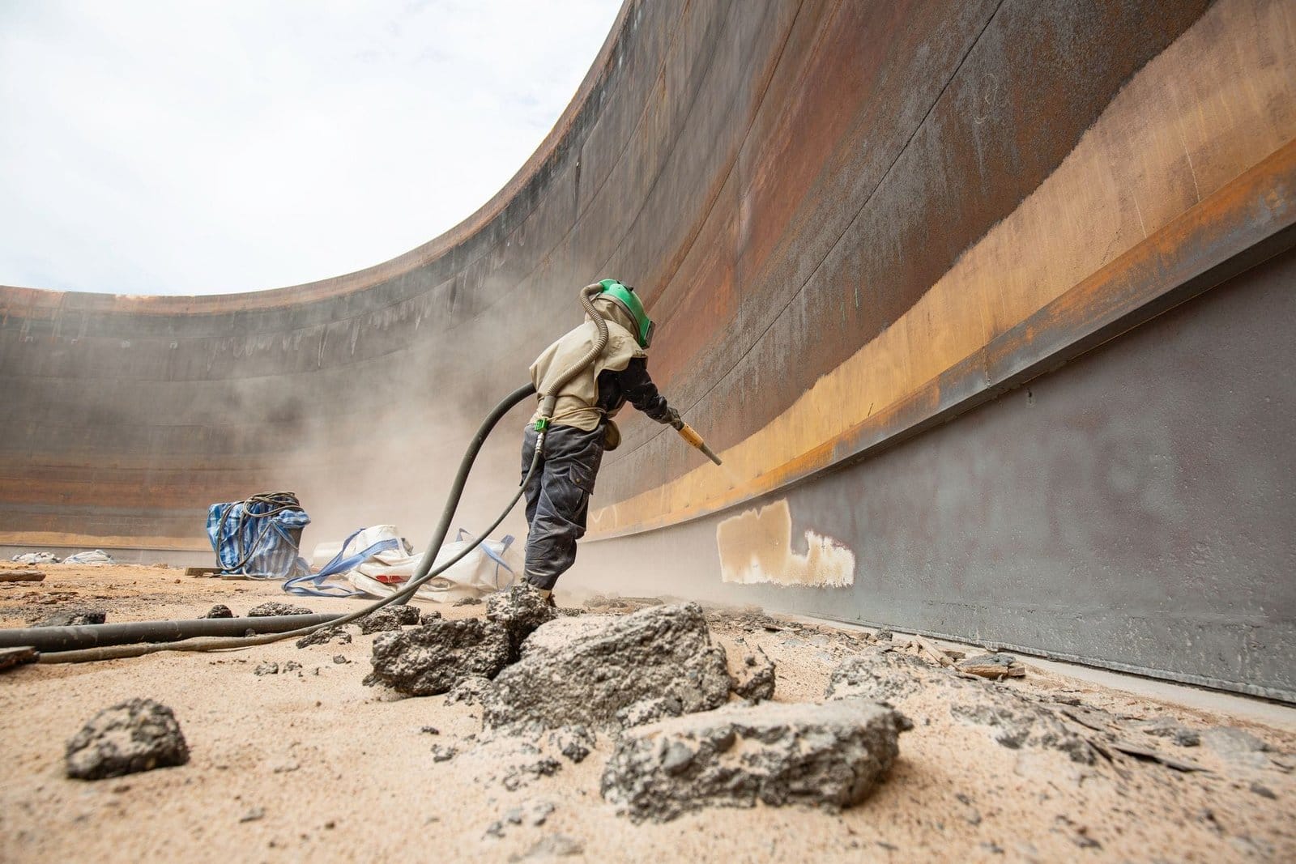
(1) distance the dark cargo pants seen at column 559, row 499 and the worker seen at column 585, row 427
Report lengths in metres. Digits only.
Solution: 0.40
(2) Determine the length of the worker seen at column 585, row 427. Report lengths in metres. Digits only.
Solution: 1.65
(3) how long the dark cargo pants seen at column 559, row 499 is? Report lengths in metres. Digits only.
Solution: 0.83
